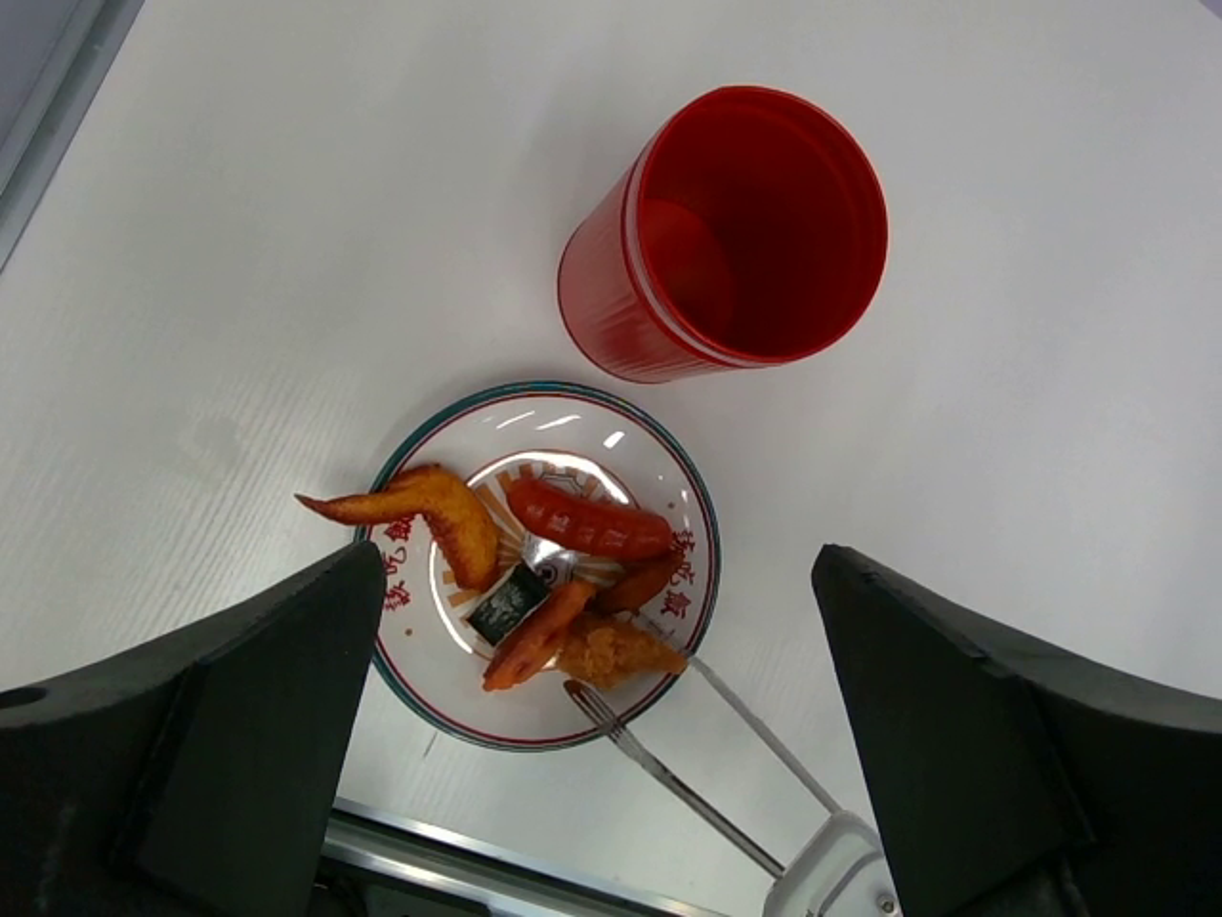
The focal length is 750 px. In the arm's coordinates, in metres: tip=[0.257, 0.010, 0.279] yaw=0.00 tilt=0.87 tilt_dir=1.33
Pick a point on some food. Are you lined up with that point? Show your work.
Food: pixel (608, 530)
Where the gripper would land, going straight down: (481, 485)
Error right in the image ≈ 0.065 m
Error up in the image ≈ -0.023 m
Image right, in the arm's axes = (cos(yaw), sin(yaw)) = (cos(0.00), sin(0.00)) = (1.000, 0.000)
Image up, in the arm's axes = (-sin(yaw), cos(yaw)) = (0.000, 1.000)
Move = error right * image right + error up * image up = 0.065 * (1.000, 0.000) + (-0.023) * (0.000, 1.000) = (0.065, -0.023) m
Target = tip + move = (0.257, 0.010) + (0.065, -0.023) = (0.322, -0.013) m
Distance to move = sqrt(0.065^2 + (-0.023)^2) = 0.069 m
Lined up (within 0.02 m)? 0.069 >= 0.02, so no
